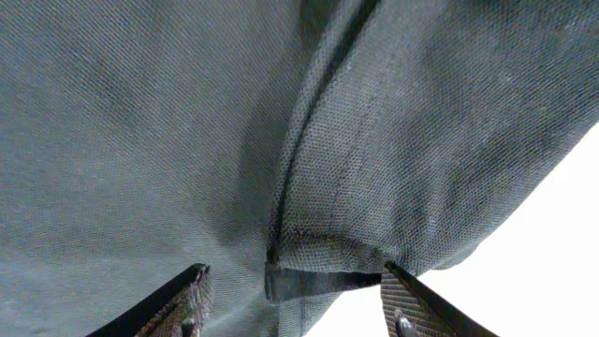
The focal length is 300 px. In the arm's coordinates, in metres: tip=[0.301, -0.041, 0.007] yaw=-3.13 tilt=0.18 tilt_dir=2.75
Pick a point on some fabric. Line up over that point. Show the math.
Fabric: at (323, 137)
Going straight down, the gripper lands at: (288, 239)
Error right in the image ≈ 0.009 m
Error up in the image ≈ 0.043 m
Image right, in the arm's axes = (cos(yaw), sin(yaw)) = (cos(-3.13), sin(-3.13)) = (-1.000, -0.012)
Image up, in the arm's axes = (-sin(yaw), cos(yaw)) = (0.012, -1.000)
Move = error right × image right + error up × image up = 0.009 × (-1.000, -0.012) + 0.043 × (0.012, -1.000) = (-0.008, -0.043) m
Goal = tip + move = (0.301, -0.041) + (-0.008, -0.043) = (0.293, -0.084) m
Distance to move = √((-0.008)² + (-0.043)²) = 0.044 m
Lined up already (within 0.02 m)? 0.044 ≥ 0.02, so no
